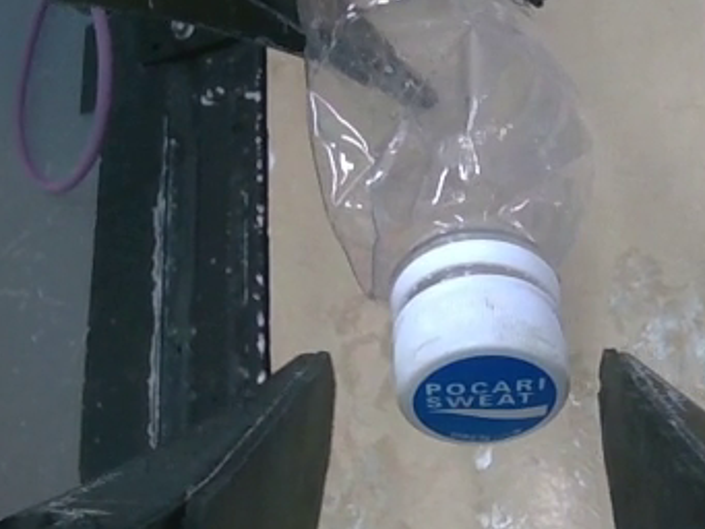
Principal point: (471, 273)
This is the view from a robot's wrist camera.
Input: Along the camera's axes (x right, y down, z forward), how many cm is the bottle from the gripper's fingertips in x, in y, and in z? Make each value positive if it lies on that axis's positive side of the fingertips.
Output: (-0.4, -4.8, 0.7)
